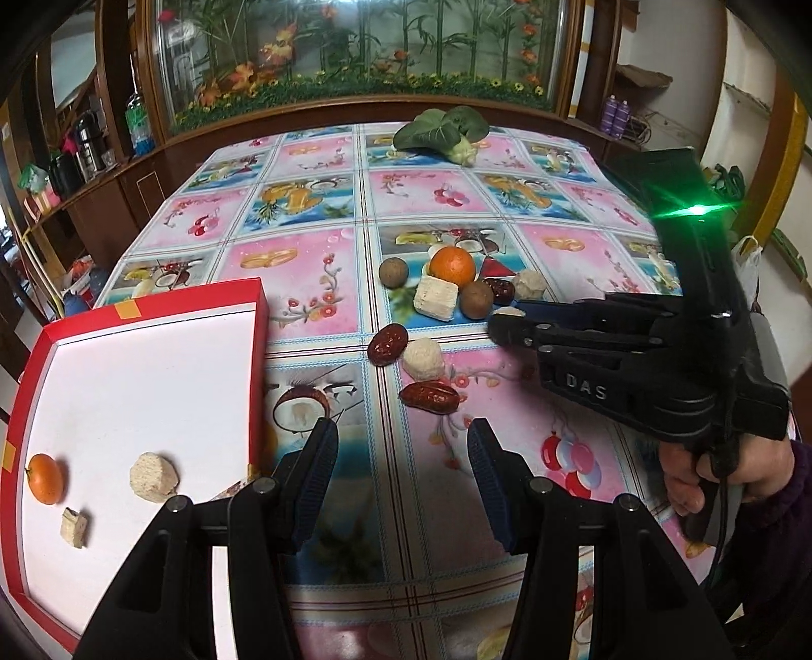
From this photo, how wide is the orange near (452, 264)? ~0.032 metres.
Work out how far the orange near (452, 264) is from the camera's viewpoint. ~0.209 metres.
